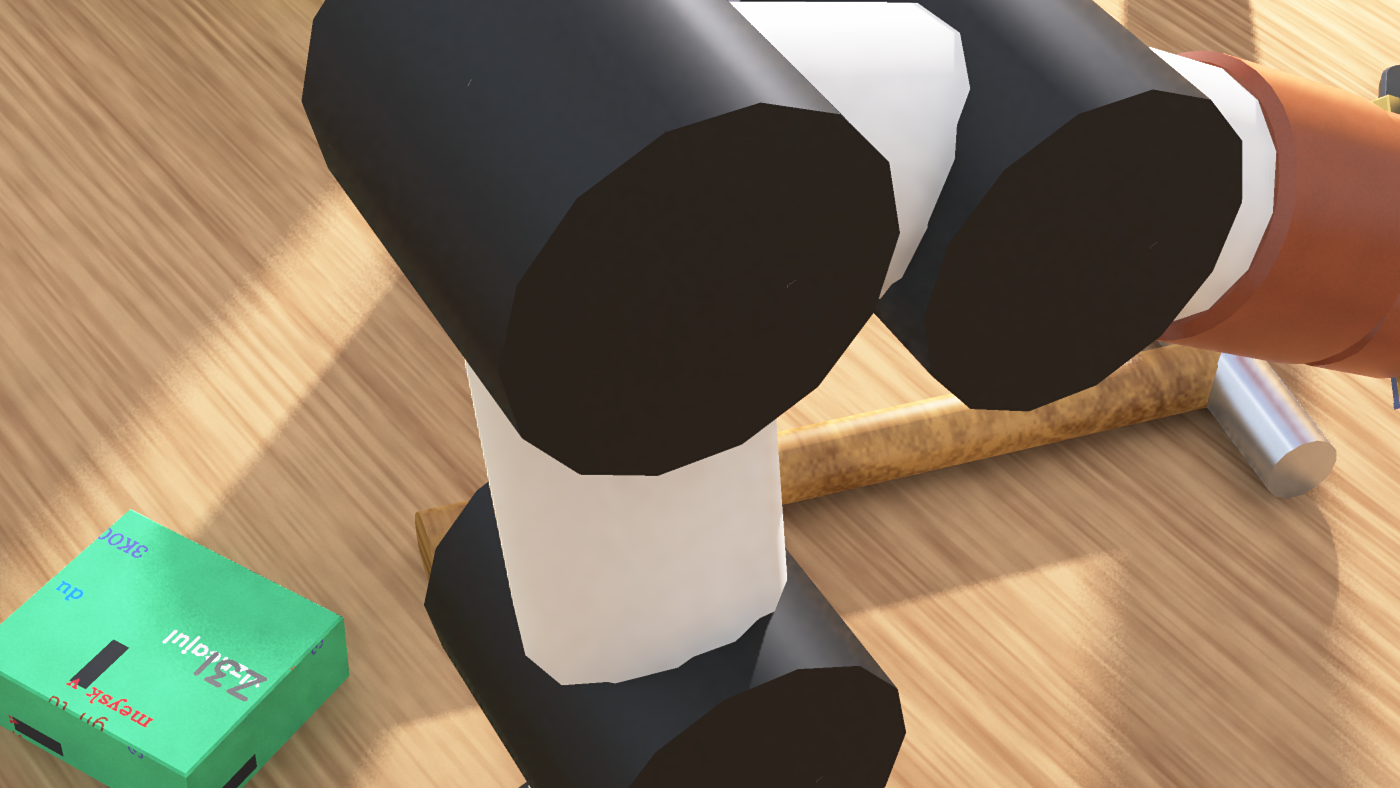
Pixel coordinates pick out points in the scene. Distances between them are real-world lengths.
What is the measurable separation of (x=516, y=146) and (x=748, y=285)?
0.174 feet

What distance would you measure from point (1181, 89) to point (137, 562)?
1.277 feet

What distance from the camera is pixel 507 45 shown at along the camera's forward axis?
1.428 ft

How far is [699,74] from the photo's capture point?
0.422 m

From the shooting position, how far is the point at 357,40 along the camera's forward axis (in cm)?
46.1

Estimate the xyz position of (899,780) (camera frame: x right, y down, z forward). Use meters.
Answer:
(0.061, 0.119, 0.730)

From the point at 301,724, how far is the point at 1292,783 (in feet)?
1.010

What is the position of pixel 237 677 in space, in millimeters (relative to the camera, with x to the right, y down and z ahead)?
(-139, 85, 713)

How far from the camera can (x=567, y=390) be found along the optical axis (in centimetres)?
43.7

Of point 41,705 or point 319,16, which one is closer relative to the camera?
point 319,16

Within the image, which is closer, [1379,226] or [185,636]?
[1379,226]

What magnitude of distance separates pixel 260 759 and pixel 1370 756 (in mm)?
345

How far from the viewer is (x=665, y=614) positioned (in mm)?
521

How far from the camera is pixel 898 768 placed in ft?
2.405

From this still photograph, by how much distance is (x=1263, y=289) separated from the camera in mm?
569

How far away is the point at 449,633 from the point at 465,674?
0.011 m

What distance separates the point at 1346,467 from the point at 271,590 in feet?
1.241

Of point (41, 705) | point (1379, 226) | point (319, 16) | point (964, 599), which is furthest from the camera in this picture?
point (964, 599)

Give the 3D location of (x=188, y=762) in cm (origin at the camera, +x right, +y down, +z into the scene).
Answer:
(-14.9, 10.7, 68.8)

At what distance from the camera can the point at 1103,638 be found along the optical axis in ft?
2.545

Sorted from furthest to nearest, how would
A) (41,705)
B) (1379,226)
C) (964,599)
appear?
(964,599) → (41,705) → (1379,226)

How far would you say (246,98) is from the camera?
3.213 ft

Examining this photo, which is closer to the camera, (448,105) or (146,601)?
(448,105)
